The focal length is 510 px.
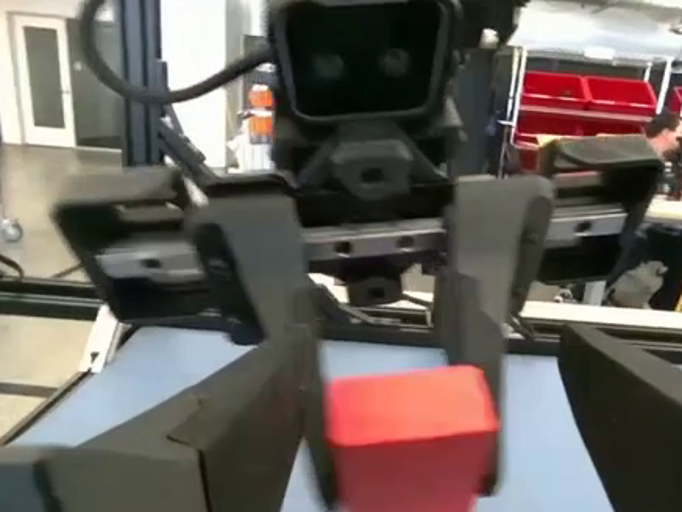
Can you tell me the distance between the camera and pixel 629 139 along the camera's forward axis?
0.160m

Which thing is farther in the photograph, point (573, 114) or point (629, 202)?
point (573, 114)

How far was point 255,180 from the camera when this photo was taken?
15.8 centimetres

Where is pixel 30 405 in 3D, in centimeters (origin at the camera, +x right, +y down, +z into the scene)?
(-111.3, 53.8, 191.3)

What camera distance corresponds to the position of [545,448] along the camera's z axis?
40.2 cm

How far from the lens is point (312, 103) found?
158mm

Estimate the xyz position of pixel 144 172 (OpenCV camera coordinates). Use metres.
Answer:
(-0.060, -0.026, 0.162)

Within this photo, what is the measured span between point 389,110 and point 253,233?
0.197ft

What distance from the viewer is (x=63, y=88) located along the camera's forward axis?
181.95 inches

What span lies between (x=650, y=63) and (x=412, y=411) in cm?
450.2

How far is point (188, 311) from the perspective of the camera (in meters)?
0.190

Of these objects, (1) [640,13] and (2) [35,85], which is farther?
(2) [35,85]

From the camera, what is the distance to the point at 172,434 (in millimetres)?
62

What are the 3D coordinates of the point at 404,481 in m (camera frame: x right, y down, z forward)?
(0.014, 0.048, 0.106)

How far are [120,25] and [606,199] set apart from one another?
1.629 ft

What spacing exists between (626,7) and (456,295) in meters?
4.831

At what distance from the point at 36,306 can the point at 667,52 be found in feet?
15.401

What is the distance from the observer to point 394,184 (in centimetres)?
16.5

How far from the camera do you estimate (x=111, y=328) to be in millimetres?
521

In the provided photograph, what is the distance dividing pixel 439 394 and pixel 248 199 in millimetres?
79

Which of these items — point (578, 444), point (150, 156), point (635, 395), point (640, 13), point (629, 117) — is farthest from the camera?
point (640, 13)

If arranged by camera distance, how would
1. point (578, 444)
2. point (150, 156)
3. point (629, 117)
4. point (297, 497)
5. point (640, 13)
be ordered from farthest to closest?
point (640, 13) → point (629, 117) → point (150, 156) → point (578, 444) → point (297, 497)

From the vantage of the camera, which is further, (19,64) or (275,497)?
(19,64)
